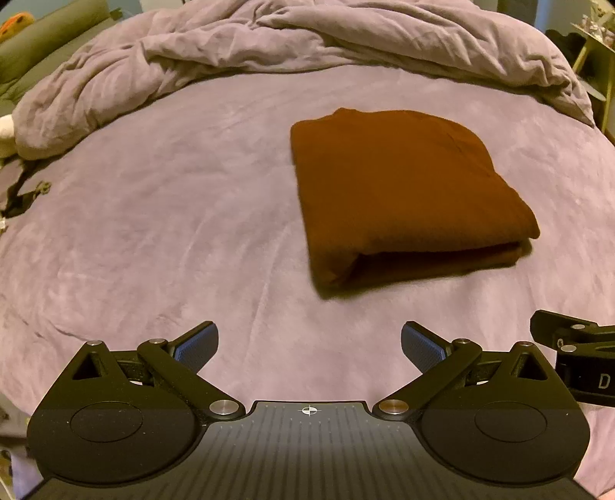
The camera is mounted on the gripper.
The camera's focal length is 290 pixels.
Does the photo show a rust-brown garment? Yes.
What's the as-the-crow-flies distance from the mauve bed sheet @ (173, 215) to the point at (231, 252) (inches)? Number only. 4.6
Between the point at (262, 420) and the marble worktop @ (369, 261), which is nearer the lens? Not in the image.
Where in the image can you see a crumpled mauve duvet? (307, 42)
